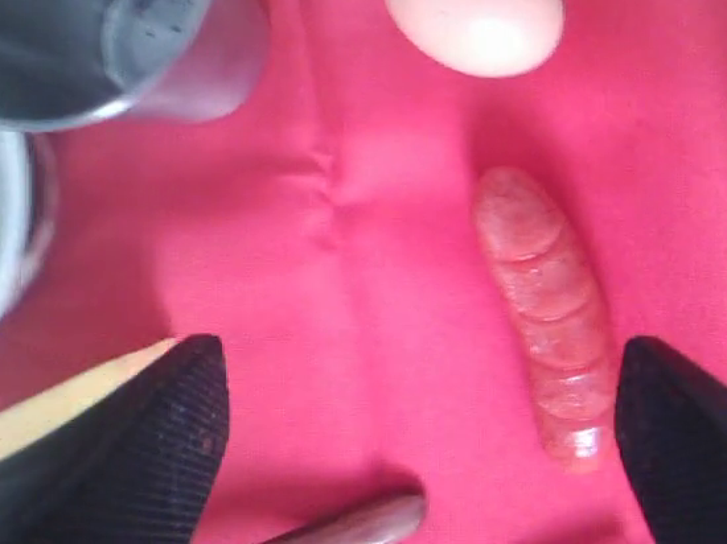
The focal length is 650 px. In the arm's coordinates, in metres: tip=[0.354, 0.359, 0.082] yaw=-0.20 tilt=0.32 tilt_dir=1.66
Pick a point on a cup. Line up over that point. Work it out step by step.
Cup: pixel (130, 12)
Where the gripper would land: (446, 292)
Gap right in the image ≈ -0.109 m
Gap up in the image ≈ 0.090 m
Image right, in the arm's axes = (cos(yaw), sin(yaw)) = (cos(-0.20), sin(-0.20)) = (0.980, -0.199)
Image up, in the arm's axes = (-sin(yaw), cos(yaw)) = (0.199, 0.980)
Move = gap right × image right + gap up × image up = -0.109 × (0.980, -0.199) + 0.090 × (0.199, 0.980) = (-0.089, 0.110) m
Target = tip + move = (0.354, 0.359) + (-0.089, 0.110) = (0.265, 0.469) m
Length of the move = √((-0.089)² + 0.110²) = 0.141 m
Already lined up (within 0.02 m)? 0.141 ≥ 0.02, so no
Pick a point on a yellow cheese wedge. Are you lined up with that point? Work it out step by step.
Yellow cheese wedge: pixel (31, 419)
Where the gripper would land: (446, 292)
Gap right in the image ≈ -0.116 m
Gap up in the image ≈ -0.034 m
Image right, in the arm's axes = (cos(yaw), sin(yaw)) = (cos(-0.20), sin(-0.20)) = (0.980, -0.199)
Image up, in the arm's axes = (-sin(yaw), cos(yaw)) = (0.199, 0.980)
Move = gap right × image right + gap up × image up = -0.116 × (0.980, -0.199) + (-0.034) × (0.199, 0.980) = (-0.120, -0.010) m
Target = tip + move = (0.354, 0.359) + (-0.120, -0.010) = (0.234, 0.349) m
Length of the move = √((-0.120)² + (-0.010)²) = 0.120 m
Lined up (within 0.02 m)? 0.120 ≥ 0.02, so no
